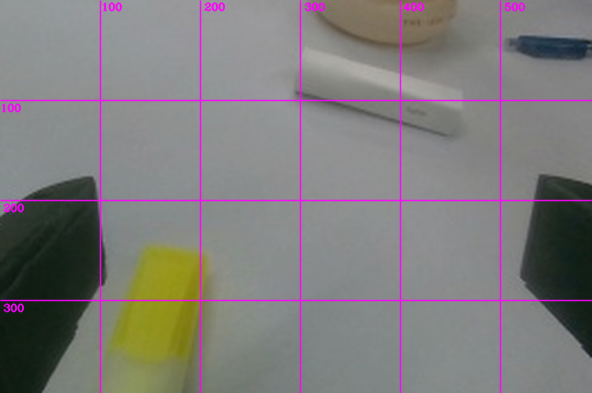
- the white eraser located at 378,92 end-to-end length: 3.5 in
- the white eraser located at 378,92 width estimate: 0.9 in
